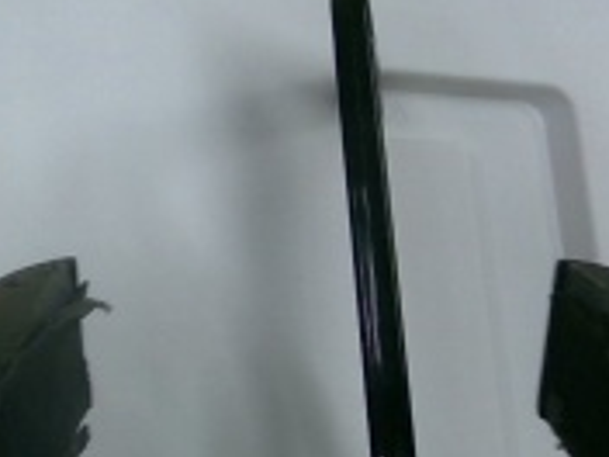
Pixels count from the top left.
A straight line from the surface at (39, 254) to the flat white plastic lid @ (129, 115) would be 3 cm long.
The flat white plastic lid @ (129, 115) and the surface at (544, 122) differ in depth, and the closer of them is the flat white plastic lid @ (129, 115).
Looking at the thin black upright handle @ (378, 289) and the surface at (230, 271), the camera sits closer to the thin black upright handle @ (378, 289).
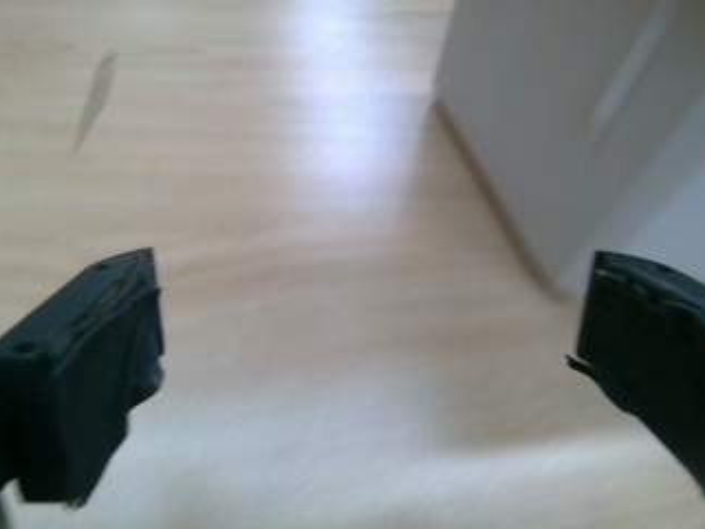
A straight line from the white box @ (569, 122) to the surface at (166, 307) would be 16 cm long.
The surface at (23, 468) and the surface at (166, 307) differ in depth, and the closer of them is the surface at (23, 468).
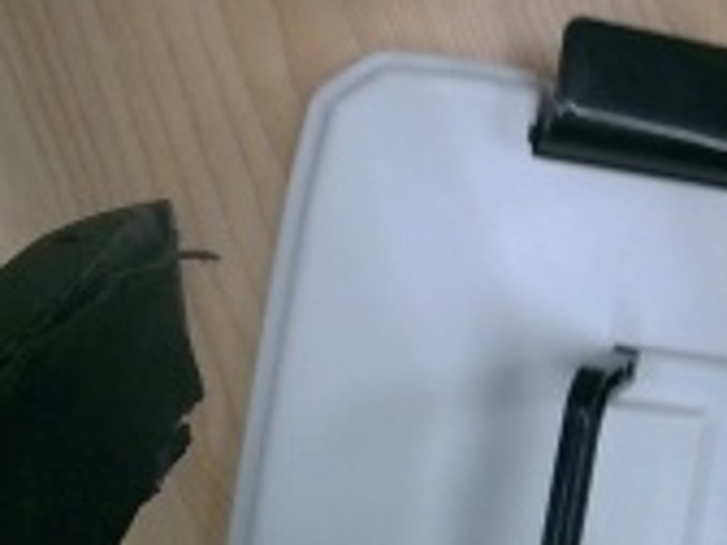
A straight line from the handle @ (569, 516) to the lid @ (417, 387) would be 5 cm long.
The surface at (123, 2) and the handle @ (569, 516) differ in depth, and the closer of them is the handle @ (569, 516).
